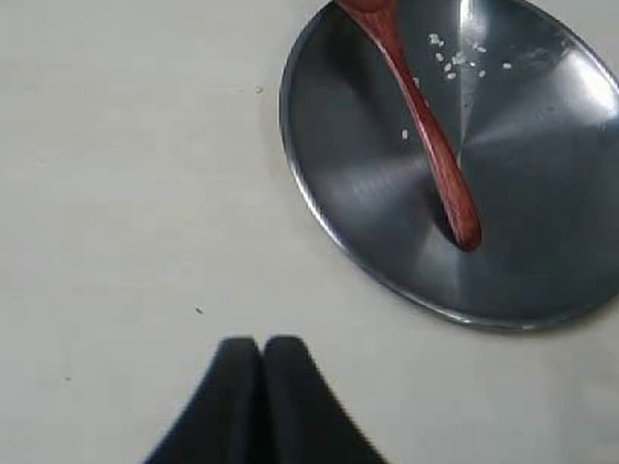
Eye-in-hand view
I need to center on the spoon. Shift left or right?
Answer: right
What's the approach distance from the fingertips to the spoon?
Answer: 257mm
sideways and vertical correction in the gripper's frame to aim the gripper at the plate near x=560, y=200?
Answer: right: 154mm, then down: 64mm
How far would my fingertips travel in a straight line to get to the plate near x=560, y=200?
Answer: 304mm
